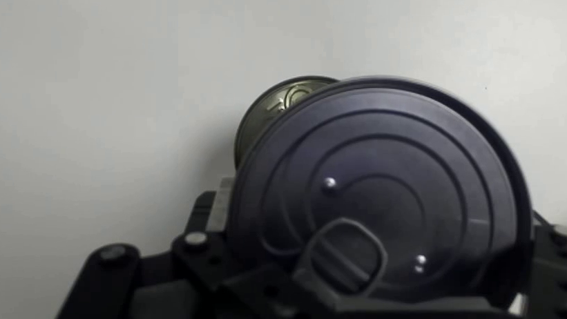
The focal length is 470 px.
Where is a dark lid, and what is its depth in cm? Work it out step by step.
Position in the image: (381, 168)
Opposite edges: (237, 175), (528, 201)
Size in the image = √((528 - 237)² + (201 - 175)²) = 292 px
Actual size ≈ 8.1 cm
Depth = focal length · actual size / size in the image = 470 · 8.1 / 292 = 13.0 cm
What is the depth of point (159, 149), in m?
0.340
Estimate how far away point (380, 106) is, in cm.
13.4
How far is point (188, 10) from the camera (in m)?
0.338
